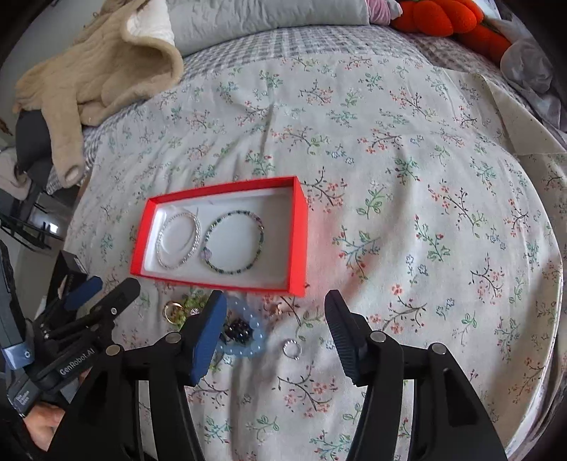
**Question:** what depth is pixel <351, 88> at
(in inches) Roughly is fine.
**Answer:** 11 inches from the camera.

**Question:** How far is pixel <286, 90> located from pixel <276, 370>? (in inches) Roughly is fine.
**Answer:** Somewhere around 16 inches.

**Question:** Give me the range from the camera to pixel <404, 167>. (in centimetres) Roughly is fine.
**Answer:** Its depth is about 20 centimetres.

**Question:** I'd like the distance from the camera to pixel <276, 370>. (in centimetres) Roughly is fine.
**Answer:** Pixel <276, 370> sits about 17 centimetres away.

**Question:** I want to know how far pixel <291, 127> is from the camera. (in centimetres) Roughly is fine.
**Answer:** Depth: 28 centimetres.

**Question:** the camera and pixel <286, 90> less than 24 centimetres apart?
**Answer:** nope

